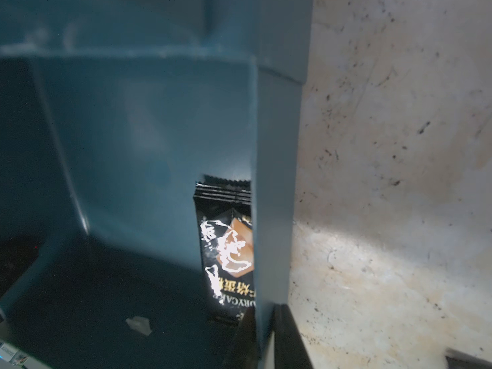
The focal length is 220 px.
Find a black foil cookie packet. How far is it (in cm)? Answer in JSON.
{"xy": [221, 197], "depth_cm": 11.8}
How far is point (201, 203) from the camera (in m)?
0.120
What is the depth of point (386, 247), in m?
0.113
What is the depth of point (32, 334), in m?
0.139
